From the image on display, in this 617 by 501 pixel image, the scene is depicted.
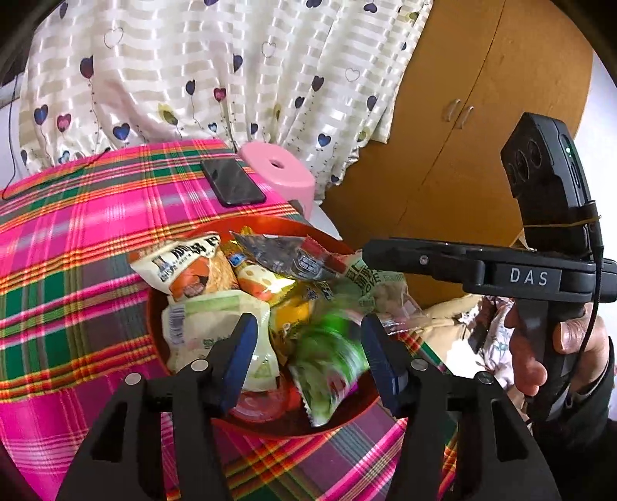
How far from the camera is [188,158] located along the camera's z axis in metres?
0.415

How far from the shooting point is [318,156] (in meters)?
0.821

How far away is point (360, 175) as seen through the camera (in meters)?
0.961

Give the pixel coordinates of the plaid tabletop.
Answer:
[77,278]

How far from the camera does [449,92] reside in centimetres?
57.0

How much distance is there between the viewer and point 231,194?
34.9 cm

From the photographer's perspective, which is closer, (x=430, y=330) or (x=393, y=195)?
(x=430, y=330)

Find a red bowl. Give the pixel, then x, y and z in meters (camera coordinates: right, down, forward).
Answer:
(349,418), at (0.029, 0.108, 0.132)

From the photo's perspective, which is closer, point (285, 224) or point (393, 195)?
point (285, 224)

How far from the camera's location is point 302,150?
812 millimetres

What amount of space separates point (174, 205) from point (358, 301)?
0.939ft

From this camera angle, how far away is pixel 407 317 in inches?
7.27

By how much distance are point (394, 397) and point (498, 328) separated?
41.51 inches

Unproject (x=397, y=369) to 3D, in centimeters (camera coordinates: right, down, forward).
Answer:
(3.2, 4.0, 7.4)

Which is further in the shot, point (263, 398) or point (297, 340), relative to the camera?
point (297, 340)

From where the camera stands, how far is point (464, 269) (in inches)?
3.47

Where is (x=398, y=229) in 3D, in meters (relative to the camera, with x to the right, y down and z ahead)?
(0.375, -0.119, 0.914)

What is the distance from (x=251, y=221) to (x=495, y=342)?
1004mm

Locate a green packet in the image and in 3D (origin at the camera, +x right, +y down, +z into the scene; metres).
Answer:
(328, 366), at (0.014, 0.068, 0.138)

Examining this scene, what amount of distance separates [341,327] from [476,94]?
0.890 m
